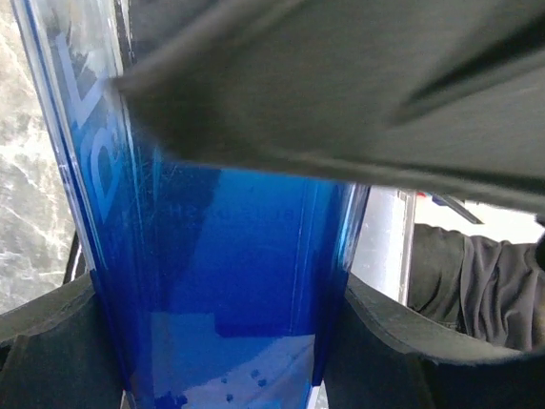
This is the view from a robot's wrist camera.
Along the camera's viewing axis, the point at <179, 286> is 81 millimetres out.
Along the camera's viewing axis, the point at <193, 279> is 81 millimetres out.
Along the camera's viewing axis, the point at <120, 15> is 54 millimetres out.
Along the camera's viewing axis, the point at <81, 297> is 86 millimetres out.
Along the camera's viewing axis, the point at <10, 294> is 270 millimetres out.
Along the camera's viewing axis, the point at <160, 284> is 81 millimetres out.
